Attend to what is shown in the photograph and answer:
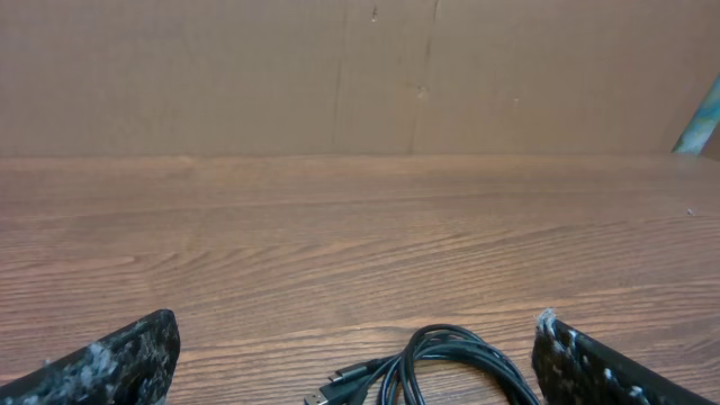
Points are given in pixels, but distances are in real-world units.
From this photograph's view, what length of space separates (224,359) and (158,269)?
131 mm

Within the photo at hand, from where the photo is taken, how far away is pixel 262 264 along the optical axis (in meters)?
0.371

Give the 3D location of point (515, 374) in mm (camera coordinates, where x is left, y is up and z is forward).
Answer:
(-116, -127, 271)

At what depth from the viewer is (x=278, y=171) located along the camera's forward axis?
1.832ft

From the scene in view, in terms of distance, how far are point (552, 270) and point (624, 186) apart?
14.42 inches

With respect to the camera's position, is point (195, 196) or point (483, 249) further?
point (195, 196)

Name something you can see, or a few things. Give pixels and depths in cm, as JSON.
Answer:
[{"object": "plain brown panel", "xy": [336, 78], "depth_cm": 58.1}]

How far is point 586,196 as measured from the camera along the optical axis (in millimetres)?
595

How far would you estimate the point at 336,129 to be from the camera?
2.042 ft

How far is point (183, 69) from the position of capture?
51.9 cm

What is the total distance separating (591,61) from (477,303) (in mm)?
592

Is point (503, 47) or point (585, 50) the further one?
point (585, 50)

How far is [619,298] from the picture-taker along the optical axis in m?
0.381

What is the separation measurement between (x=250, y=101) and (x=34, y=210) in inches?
11.87

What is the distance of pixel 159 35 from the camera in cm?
49.1

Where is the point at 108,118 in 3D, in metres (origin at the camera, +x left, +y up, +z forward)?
(0.364, 0.123, 0.523)

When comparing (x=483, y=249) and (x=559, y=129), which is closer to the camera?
(x=483, y=249)

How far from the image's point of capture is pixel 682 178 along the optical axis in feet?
2.345
